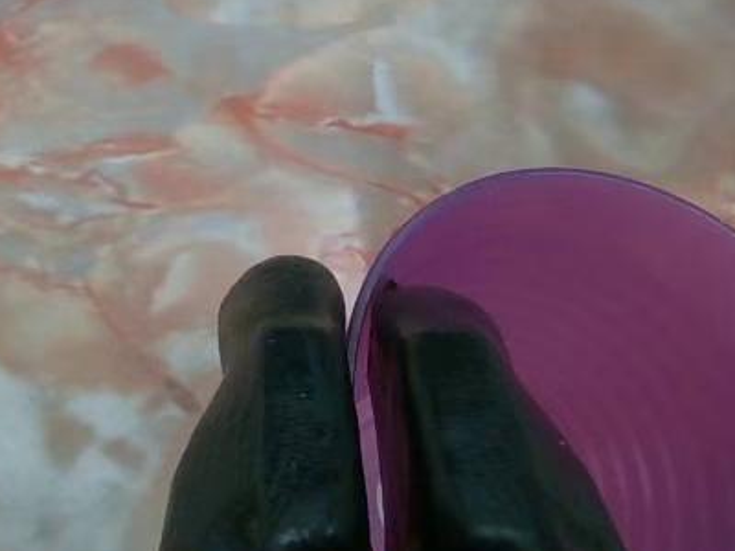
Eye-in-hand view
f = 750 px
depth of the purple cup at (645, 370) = 13 centimeters.
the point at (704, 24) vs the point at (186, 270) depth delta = 10 centimeters.
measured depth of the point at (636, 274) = 12 centimeters.
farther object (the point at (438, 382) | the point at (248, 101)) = The point at (248, 101).
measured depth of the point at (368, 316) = 10 centimeters.
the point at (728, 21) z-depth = 32 centimeters.
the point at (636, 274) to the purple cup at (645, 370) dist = 2 centimeters.
